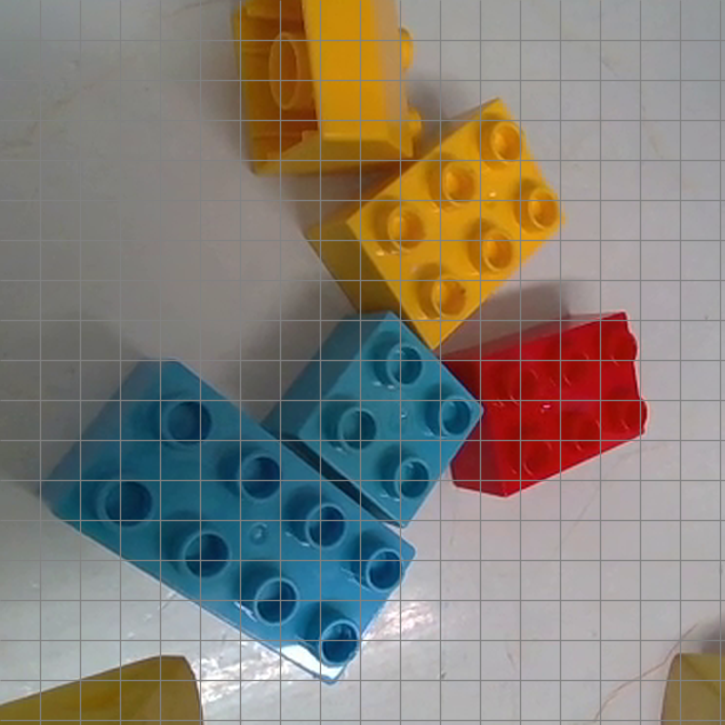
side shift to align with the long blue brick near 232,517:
35 mm left
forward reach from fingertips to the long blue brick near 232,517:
44 mm
